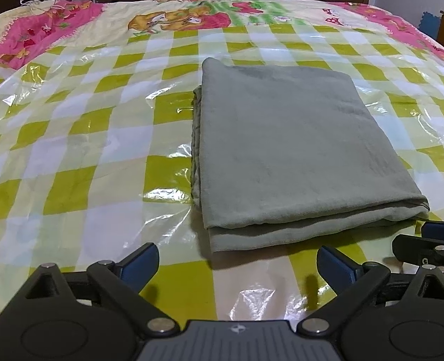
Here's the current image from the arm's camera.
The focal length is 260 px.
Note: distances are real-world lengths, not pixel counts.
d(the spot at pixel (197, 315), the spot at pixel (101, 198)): 13.3 centimeters
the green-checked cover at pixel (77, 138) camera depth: 28.4 centimeters
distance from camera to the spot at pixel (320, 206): 17.3 centimeters
